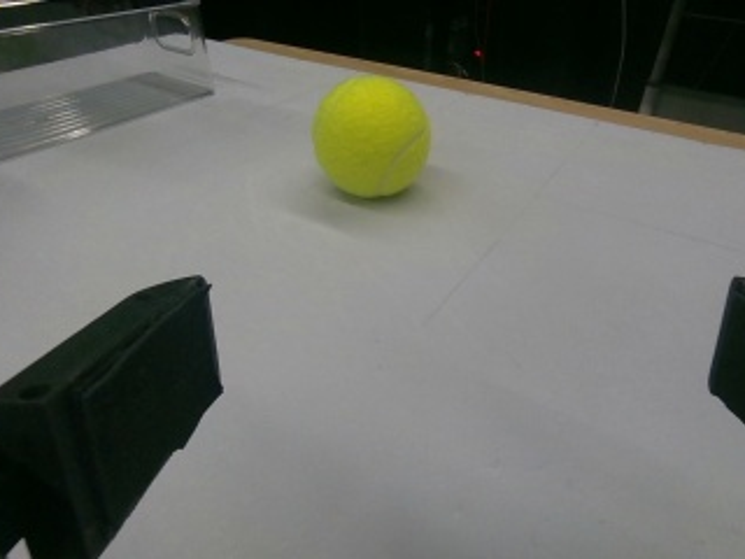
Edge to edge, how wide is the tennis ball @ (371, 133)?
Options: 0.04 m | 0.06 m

0.06 m

